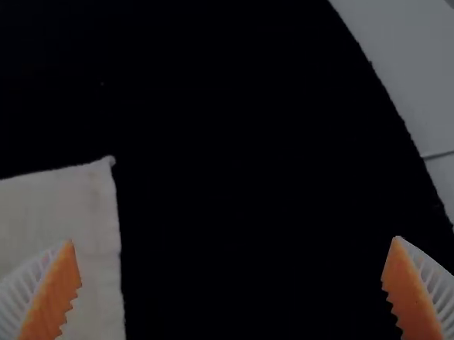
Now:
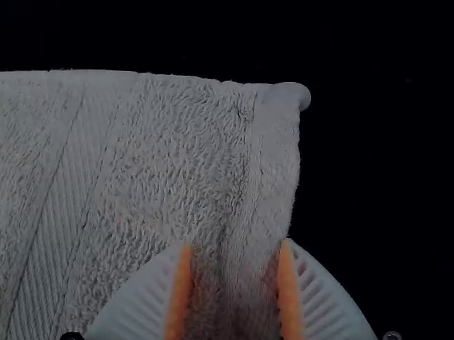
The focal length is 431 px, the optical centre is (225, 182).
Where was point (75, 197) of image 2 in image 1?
[35, 224]
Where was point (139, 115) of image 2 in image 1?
[53, 187]
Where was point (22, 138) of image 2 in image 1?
[6, 209]
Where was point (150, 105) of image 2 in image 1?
[56, 182]
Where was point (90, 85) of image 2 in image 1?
[30, 180]
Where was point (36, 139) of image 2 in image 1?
[13, 207]
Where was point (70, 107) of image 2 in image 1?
[24, 191]
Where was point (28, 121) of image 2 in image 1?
[6, 201]
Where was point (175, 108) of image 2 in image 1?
[66, 180]
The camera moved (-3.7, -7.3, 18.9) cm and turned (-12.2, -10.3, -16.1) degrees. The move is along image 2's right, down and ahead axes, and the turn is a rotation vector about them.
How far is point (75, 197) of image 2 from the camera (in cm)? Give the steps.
In image 1: (35, 224)
Lens distortion: too large to triangulate
Estimated depth ≈ 13.5 cm
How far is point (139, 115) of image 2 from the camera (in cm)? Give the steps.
In image 1: (53, 187)
Lens distortion: too large to triangulate
Estimated depth ≈ 14.4 cm
